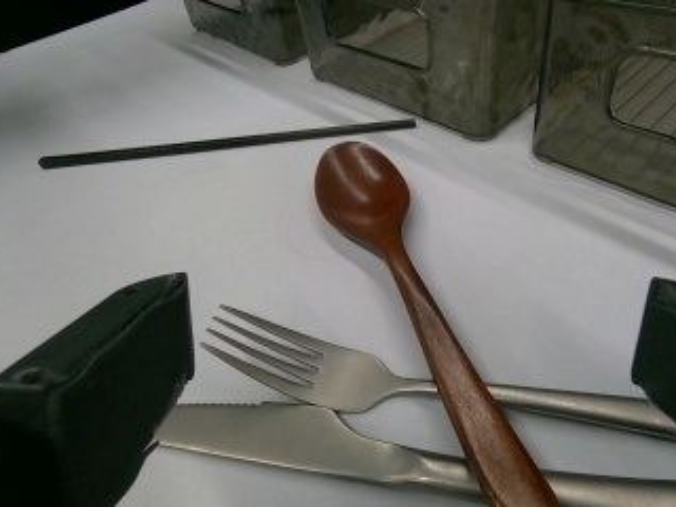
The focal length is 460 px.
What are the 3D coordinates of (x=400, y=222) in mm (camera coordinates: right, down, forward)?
(26, -13, 191)

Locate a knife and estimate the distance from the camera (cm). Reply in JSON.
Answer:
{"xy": [341, 444], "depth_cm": 14.1}

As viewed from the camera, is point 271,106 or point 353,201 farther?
point 271,106

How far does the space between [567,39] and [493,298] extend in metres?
0.107

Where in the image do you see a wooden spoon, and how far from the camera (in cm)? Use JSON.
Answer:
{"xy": [404, 277], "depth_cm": 16.8}

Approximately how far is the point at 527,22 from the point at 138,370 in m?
0.221

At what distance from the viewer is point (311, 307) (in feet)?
0.602

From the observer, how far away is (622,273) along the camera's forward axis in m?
0.164

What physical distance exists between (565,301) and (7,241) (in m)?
0.279

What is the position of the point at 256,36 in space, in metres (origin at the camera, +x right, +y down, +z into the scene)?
(-0.061, -0.164, 0.351)

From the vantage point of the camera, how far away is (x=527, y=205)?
0.649 feet

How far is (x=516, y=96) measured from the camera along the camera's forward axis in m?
0.234

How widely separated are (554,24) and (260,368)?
0.574ft

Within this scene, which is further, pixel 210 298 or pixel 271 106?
pixel 271 106

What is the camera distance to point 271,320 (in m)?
0.183

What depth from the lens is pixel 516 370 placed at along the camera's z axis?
0.483 ft

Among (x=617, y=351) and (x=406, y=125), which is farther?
(x=406, y=125)

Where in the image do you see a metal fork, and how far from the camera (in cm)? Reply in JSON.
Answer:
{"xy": [341, 374], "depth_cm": 15.9}

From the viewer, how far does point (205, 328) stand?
0.187 metres

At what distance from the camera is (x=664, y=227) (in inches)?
6.87
